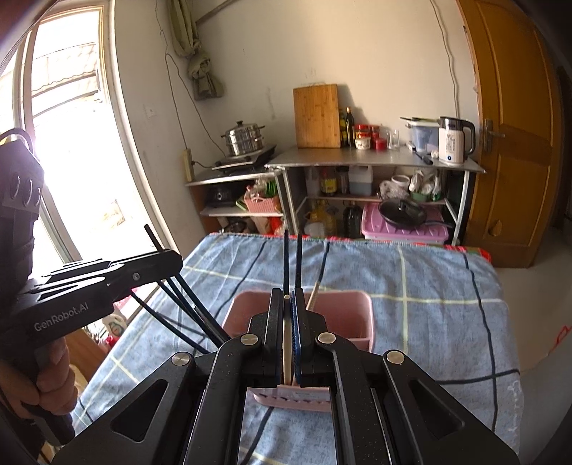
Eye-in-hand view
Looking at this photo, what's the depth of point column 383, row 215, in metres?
1.145 metres.
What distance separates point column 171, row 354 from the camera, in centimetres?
32.6 centimetres.
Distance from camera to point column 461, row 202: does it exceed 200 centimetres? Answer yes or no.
No.
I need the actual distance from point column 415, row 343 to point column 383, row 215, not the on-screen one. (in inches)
39.2 inches.
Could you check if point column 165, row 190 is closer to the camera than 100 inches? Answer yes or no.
Yes.
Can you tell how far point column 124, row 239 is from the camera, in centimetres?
264.9 centimetres.
